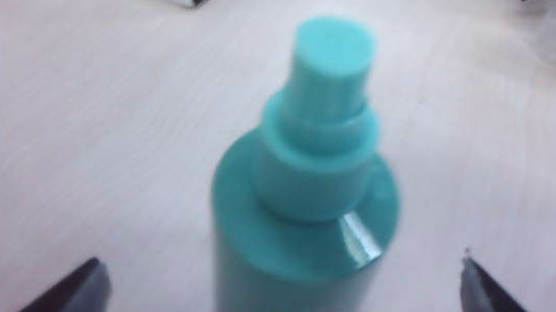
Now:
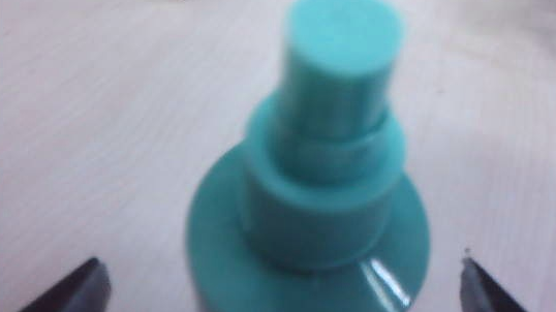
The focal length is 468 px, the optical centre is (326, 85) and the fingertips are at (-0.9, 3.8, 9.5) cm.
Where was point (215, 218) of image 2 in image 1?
[234, 184]
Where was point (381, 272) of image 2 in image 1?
[360, 227]
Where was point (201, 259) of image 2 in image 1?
[224, 215]
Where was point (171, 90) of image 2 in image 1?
[181, 92]
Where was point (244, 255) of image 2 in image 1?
[257, 211]
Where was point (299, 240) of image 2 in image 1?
[300, 196]
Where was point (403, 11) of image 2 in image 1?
[390, 29]
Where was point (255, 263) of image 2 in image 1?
[266, 217]
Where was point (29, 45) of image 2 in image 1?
[50, 49]
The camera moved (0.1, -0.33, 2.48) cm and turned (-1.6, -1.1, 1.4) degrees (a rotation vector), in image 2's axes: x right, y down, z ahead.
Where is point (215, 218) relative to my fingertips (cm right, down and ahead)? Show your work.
Same point in image 1: (234, 184)
Lens distortion: small
Corrected for the turn = (234, 184) rotated by (1.6, 1.1, -1.4) degrees = (246, 172)
Disparity in y = 172 − 218 = -46 px
Pixels from centre = 172 − 85 = 87 px
Depth = (focal length × move down − pixels from centre × move ahead) / disparity = (468 × (-0.33) − 87 × 2.48) / (-46) = (-154.44 − 215.76) / (-46) = -370.2 / (-46) = 8.0 cm
Right of the camera = (x − centre x) × depth / focal length = (215 − 326) × 8.0 / 468 = -1.9 cm
Down from the camera = (y − centre y) × depth / focal length = (218 − 85) × 8.0 / 468 = 2.3 cm
From the fingertips = (right, down, depth) − fingertips = (-1.9, 2.3, 8.0) − (-0.9, 3.8, 9.5) = (-1.0, -1.5, -1.5) cm
Would the fingertips close on that exact spot? no
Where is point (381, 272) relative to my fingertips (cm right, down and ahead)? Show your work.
Same point in image 1: (360, 227)
Lens distortion: small
Corrected for the turn = (360, 227) rotated by (1.6, 1.1, -1.4) degrees = (372, 212)
Disparity in y = 212 − 272 = -60 px
Pixels from centre = 212 − 85 = 127 px
Depth = (focal length × move down − pixels from centre × move ahead) / disparity = (468 × (-0.33) − 127 × 2.48) / (-60) = (-154.44 − 314.96) / (-60) = -469.4 / (-60) = 7.8 cm
Right of the camera = (x − centre x) × depth / focal length = (381 − 326) × 7.8 / 468 = 0.9 cm
Down from the camera = (y − centre y) × depth / focal length = (272 − 85) × 7.8 / 468 = 3.1 cm
From the fingertips = (right, down, depth) − fingertips = (0.9, 3.1, 7.8) − (-0.9, 3.8, 9.5) = (1.8, -0.7, -1.7) cm
Would the fingertips close on that exact spot? maybe
